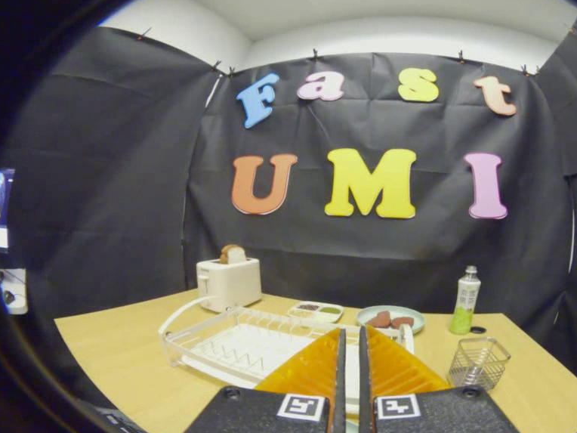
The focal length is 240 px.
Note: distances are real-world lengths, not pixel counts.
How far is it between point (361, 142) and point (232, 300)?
2.654 feet

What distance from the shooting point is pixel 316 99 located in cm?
101.7

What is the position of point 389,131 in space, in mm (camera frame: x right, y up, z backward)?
(385, 406, -875)

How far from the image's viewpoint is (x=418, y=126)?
0.831 metres

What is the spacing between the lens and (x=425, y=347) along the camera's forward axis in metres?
0.410

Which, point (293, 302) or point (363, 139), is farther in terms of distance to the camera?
point (363, 139)

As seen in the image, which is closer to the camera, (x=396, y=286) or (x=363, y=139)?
(x=396, y=286)

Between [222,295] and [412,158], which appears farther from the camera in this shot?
[412,158]

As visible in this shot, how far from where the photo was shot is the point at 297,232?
962 millimetres

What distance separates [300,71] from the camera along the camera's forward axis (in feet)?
3.573

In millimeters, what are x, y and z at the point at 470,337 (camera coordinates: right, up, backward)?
(436, -352, -407)

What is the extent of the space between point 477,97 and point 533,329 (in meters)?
1.231

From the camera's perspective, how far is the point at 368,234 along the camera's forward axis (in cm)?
85.6

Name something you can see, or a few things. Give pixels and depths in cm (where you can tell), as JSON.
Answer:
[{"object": "white toaster", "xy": [228, 279], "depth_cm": 67.2}, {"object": "clear dish rack", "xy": [227, 345]}, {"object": "wooden counter", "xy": [121, 357]}, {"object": "small wire basket", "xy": [479, 363]}, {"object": "green bottle", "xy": [466, 300], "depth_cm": 45.2}]

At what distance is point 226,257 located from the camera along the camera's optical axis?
74.2 cm

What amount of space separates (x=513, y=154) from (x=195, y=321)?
1.297 meters

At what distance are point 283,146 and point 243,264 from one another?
2.000 ft

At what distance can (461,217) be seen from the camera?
0.719 m
